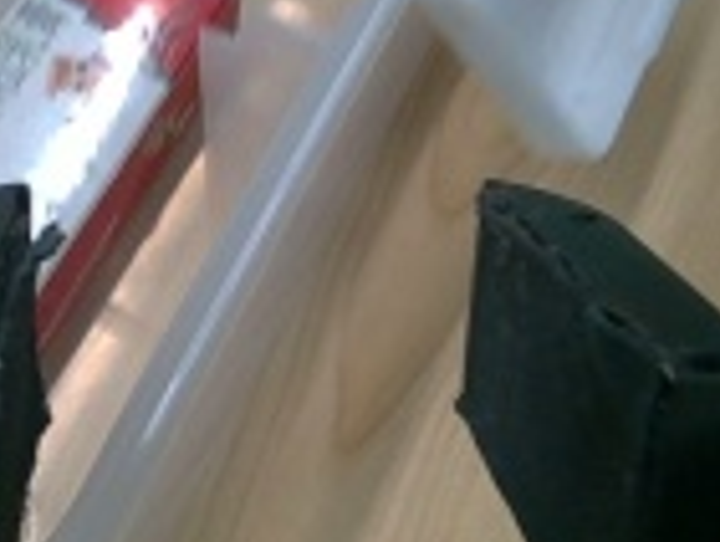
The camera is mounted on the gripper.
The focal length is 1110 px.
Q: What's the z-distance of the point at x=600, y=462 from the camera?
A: 3.3 inches
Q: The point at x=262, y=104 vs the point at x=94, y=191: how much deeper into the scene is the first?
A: 1.6 inches
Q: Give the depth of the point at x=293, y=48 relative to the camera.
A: 10.0 inches
